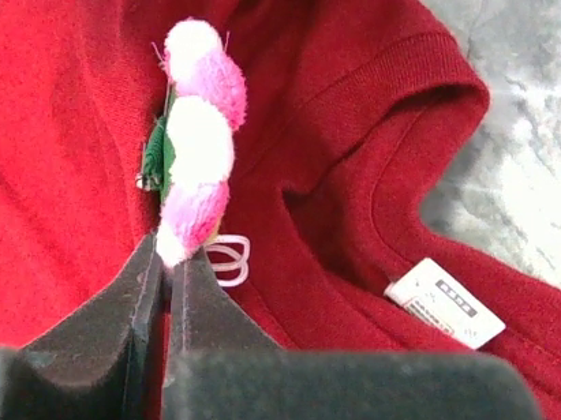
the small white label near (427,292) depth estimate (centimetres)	15.7
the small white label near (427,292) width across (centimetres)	1.3
